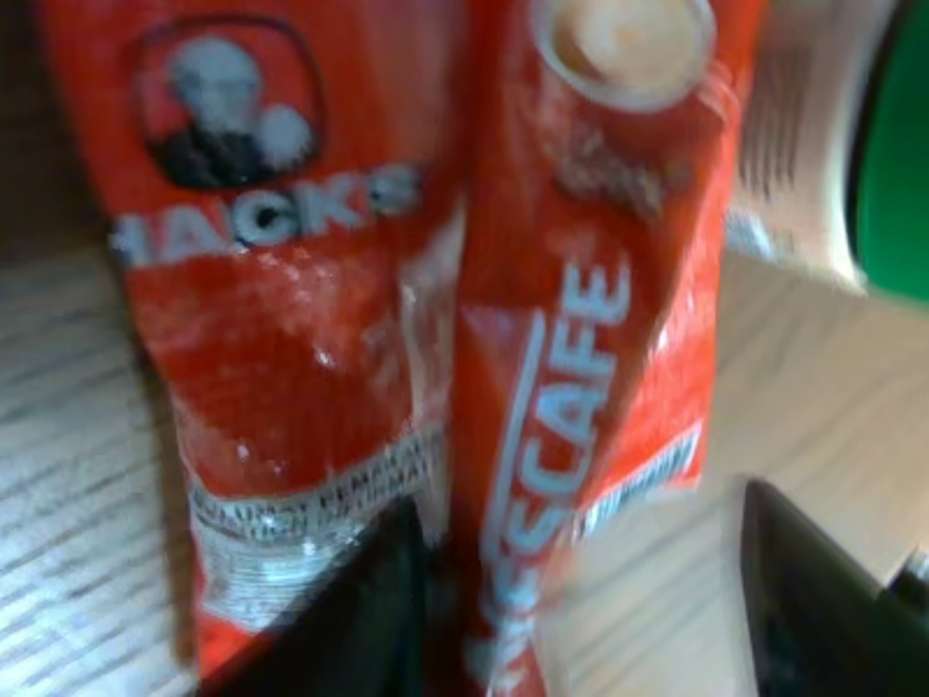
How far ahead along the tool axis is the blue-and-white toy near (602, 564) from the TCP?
no blue-and-white toy in this image

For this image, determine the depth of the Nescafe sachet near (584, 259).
~0.086 m

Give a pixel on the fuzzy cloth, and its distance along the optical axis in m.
can't see any fuzzy cloth

